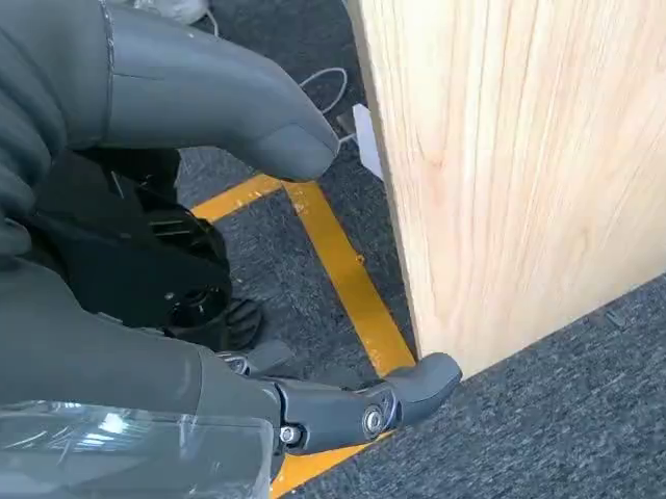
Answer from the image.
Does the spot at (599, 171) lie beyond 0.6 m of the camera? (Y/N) N
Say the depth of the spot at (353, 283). ~0.796 m
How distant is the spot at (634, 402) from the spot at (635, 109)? ~0.477 m
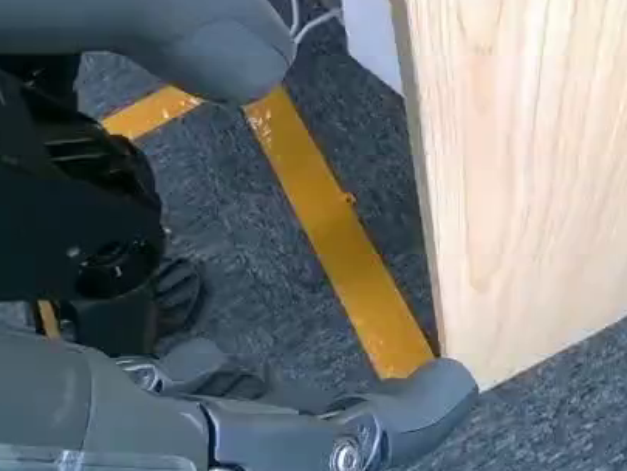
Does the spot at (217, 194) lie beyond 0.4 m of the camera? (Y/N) Y
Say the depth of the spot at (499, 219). ~0.379 m
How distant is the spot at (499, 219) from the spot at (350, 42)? ~0.583 m
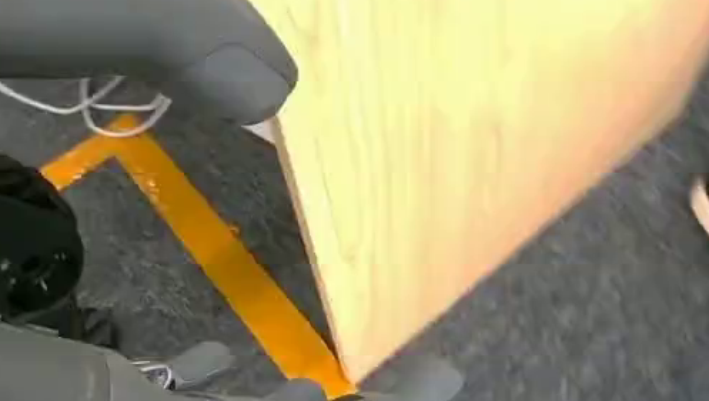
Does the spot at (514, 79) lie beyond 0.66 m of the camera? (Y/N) N
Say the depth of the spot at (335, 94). ~0.354 m
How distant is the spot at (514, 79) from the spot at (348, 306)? ~0.236 m
